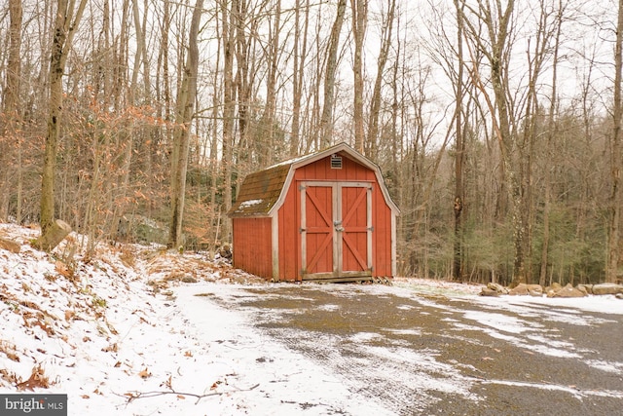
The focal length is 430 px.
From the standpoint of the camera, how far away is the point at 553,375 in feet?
12.2

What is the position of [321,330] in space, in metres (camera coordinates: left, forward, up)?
(-0.12, 5.15, -1.48)

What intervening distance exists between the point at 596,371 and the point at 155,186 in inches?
797

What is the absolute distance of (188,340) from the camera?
4656mm

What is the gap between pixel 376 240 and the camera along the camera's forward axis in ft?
34.2

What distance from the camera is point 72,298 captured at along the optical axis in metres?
4.97

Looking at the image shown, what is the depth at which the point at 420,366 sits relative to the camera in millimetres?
3859

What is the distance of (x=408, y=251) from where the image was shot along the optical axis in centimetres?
2352

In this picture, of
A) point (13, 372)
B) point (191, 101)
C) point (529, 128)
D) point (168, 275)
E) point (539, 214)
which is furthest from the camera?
point (539, 214)

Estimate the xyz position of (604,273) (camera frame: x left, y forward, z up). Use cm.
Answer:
(-1626, 2373, -363)

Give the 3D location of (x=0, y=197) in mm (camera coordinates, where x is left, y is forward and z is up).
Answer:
(10325, 14172, 355)

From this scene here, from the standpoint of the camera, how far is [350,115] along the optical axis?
23531 millimetres

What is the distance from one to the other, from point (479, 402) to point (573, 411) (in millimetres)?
627

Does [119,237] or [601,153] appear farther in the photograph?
[601,153]

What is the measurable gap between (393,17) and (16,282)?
66.6ft

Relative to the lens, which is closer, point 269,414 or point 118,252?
point 269,414

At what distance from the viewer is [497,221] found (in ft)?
80.3

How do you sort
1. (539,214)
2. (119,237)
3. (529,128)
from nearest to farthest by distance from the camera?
(119,237), (529,128), (539,214)

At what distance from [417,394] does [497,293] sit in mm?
6493

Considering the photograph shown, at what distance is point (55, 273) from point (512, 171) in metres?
11.6

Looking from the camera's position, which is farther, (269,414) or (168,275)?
(168,275)

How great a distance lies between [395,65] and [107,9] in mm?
14289

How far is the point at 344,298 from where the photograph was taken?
7.64 metres
